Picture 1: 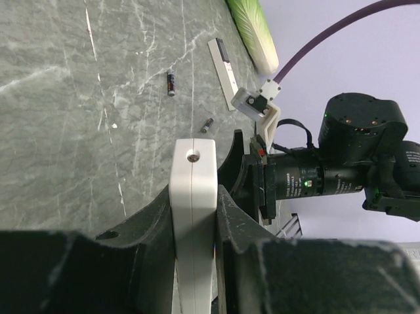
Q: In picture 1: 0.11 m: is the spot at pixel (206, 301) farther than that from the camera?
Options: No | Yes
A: Yes
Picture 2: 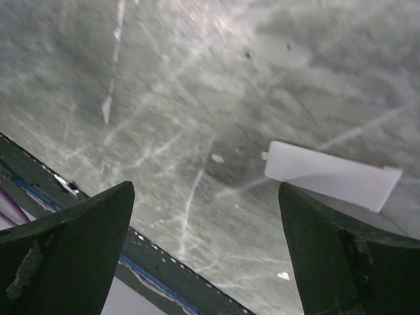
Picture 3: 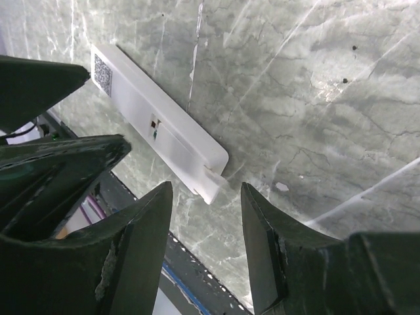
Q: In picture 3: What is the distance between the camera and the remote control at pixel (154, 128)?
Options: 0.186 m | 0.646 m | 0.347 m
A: 0.186 m
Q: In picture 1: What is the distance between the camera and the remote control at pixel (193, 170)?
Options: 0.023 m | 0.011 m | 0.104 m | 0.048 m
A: 0.104 m
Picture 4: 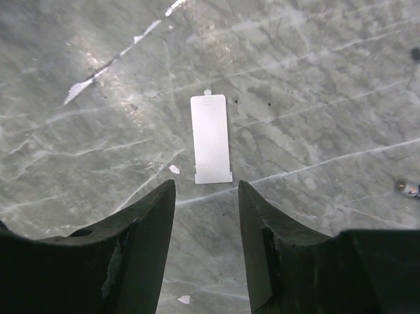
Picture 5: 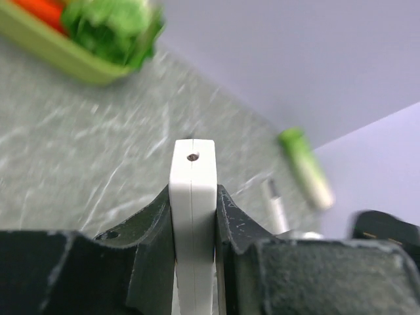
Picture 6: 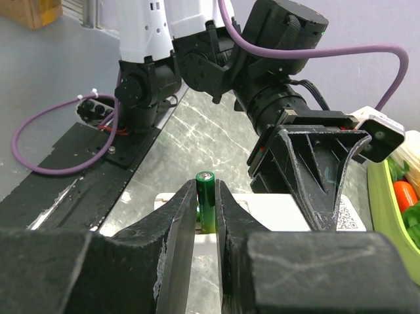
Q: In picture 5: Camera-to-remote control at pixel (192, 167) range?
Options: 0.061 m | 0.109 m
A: 0.109 m
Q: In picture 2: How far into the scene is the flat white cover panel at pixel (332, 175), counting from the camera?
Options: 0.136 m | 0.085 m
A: 0.136 m
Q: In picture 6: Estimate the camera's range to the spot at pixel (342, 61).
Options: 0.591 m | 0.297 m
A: 0.591 m
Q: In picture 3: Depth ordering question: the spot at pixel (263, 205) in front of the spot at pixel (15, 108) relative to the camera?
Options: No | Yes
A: Yes
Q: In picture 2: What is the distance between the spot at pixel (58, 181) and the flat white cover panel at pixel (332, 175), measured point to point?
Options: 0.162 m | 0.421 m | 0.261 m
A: 0.261 m
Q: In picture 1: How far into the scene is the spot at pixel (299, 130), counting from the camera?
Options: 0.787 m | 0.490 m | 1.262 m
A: 0.787 m
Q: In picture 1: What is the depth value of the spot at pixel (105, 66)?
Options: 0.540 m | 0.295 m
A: 0.295 m
